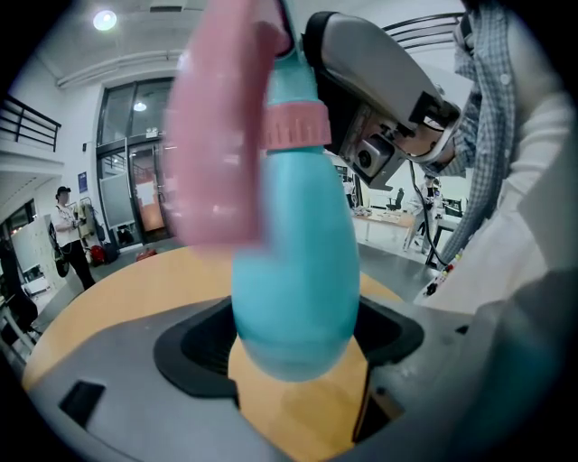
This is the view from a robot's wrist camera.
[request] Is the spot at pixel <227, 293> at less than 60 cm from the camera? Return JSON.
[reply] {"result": true}
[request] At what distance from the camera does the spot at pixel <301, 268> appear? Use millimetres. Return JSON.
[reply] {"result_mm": 52}
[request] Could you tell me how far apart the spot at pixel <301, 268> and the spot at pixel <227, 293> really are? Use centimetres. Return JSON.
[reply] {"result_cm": 28.5}
